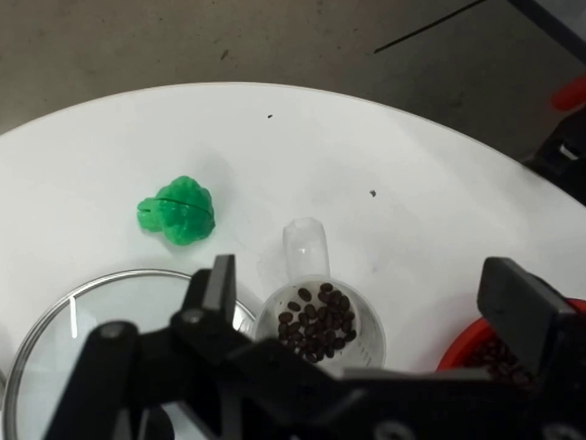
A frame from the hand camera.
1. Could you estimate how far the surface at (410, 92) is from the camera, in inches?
Around 41.4 in
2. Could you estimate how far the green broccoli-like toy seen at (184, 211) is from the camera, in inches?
Around 13.0 in
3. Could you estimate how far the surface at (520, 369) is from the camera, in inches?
Around 14.1 in
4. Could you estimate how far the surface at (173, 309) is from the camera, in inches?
Around 14.7 in
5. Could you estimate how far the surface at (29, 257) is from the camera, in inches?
Around 15.3 in
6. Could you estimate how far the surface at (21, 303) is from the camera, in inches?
Around 15.2 in
